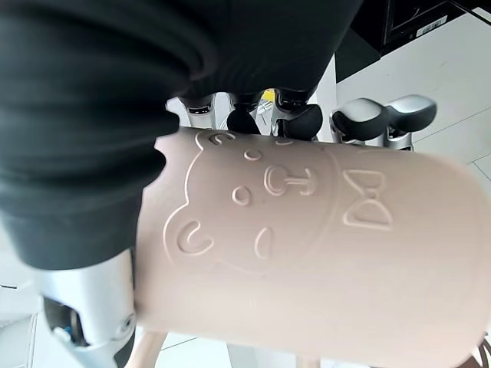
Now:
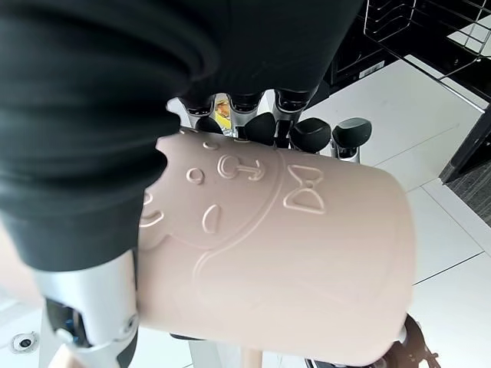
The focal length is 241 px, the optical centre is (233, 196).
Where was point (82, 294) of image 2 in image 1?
moved
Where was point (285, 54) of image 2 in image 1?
on the gripper
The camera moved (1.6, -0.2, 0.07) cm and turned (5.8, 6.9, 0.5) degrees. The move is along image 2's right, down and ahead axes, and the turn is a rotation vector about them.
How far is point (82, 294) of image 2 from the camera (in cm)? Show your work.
In image 1: it moved, so can't triangulate
Estimated depth ≈ 7.5 cm
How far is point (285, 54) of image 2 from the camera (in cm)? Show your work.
In image 1: it moves with the camera, so can't triangulate
Estimated depth ≈ 7.8 cm
